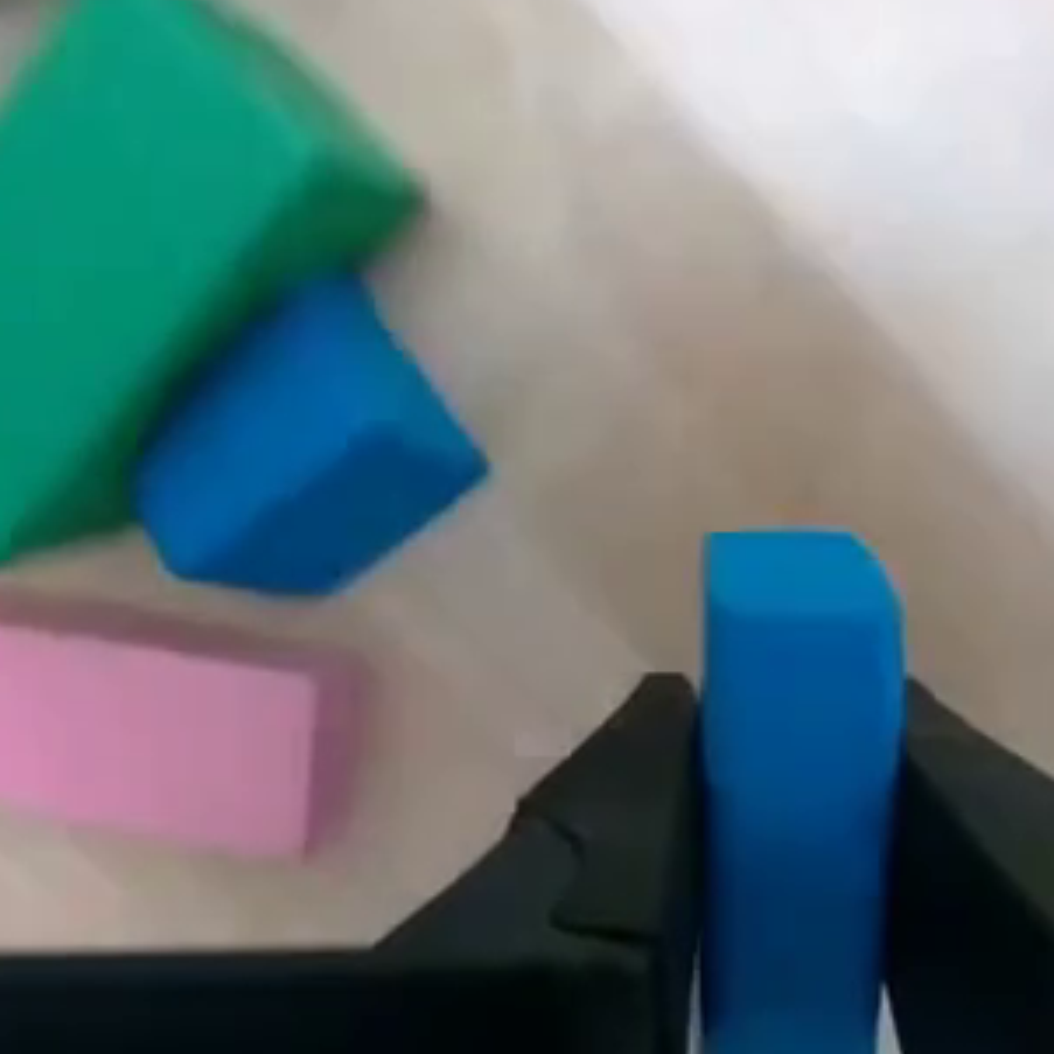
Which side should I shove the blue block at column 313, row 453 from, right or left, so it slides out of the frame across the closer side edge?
Right
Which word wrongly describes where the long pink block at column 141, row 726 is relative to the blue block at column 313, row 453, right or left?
Right
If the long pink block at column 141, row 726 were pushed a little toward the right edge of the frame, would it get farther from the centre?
No
